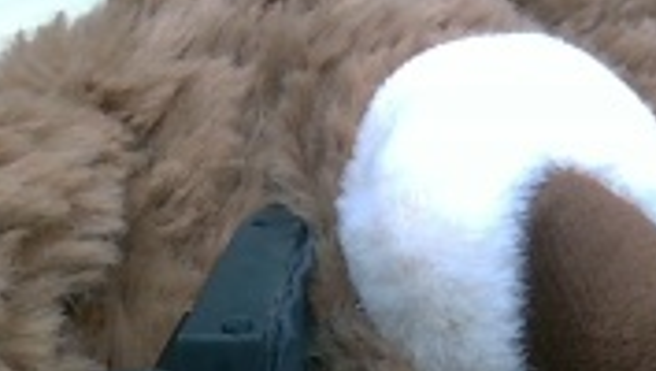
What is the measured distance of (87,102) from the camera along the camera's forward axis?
115 millimetres

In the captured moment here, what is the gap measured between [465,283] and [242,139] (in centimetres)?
4.2

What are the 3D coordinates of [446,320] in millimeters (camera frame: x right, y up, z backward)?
(13, -15, -87)

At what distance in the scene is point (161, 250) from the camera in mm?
107

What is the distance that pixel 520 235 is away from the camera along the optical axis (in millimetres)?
85

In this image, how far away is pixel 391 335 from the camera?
0.296 ft

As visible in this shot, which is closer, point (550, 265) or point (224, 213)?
point (550, 265)

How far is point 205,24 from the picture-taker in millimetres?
118

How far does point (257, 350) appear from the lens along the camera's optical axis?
0.074 metres

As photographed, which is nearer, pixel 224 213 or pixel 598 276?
pixel 598 276

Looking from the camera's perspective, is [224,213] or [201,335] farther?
[224,213]

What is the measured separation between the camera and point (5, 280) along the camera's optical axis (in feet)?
0.324

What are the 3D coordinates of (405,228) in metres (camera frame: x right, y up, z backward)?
(0.009, -0.005, -0.088)

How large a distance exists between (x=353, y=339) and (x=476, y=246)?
18 millimetres

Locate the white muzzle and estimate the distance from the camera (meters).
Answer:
(498,246), 0.085 meters

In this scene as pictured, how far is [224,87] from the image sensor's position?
0.116 metres

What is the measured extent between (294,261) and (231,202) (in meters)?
0.022

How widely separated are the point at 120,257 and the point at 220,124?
2.3cm
